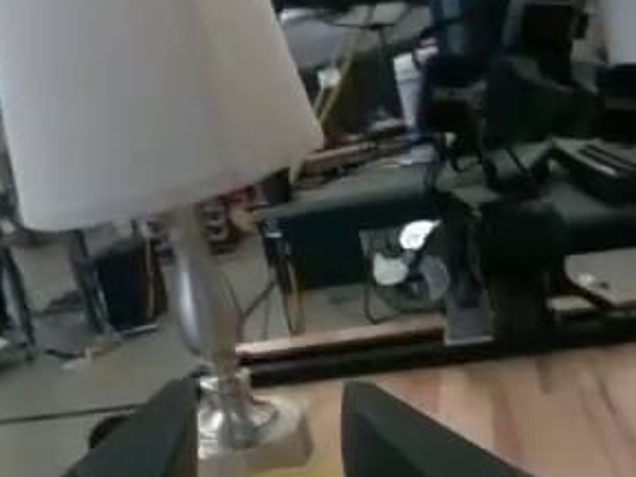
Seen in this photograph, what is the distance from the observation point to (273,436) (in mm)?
470

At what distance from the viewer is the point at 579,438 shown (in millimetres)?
439

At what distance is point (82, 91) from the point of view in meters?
0.44

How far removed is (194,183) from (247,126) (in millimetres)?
52

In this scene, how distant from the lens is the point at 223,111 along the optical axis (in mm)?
457

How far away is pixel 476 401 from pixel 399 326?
0.548 ft

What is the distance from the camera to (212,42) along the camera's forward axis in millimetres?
462

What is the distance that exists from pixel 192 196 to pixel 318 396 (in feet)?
0.66

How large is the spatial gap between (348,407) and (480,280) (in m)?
0.59

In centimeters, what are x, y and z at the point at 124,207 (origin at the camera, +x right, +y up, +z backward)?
(-12.4, 2.0, -44.3)

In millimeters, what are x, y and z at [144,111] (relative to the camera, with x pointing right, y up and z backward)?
(-110, 80, -442)

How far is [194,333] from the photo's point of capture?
1.706ft

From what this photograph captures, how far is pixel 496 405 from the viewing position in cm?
49.1

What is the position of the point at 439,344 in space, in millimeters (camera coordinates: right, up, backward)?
(96, -88, -603)

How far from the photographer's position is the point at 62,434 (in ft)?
7.86

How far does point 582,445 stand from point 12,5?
1.429 ft

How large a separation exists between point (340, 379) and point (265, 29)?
0.28 m

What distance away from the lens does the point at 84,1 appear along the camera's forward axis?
17.07 inches
